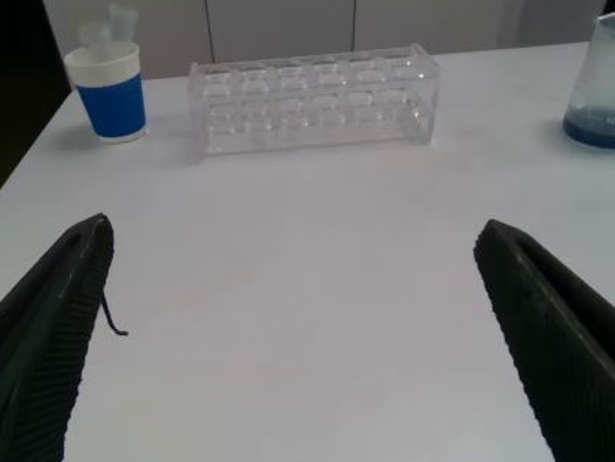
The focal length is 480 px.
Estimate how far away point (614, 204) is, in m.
0.382
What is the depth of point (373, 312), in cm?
31.8
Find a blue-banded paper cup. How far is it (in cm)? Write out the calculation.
Pixel: (106, 81)
Edge pixels: (102, 63), (110, 141)
Size in pixels = sqrt((110 - 102)^2 + (141 - 63)^2) = 78 px
Actual size: about 8.5 cm
Distance from the camera = focal length * actual size / size in pixels = 480 * 8.5 / 78 = 52.3 cm
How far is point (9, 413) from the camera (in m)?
0.070
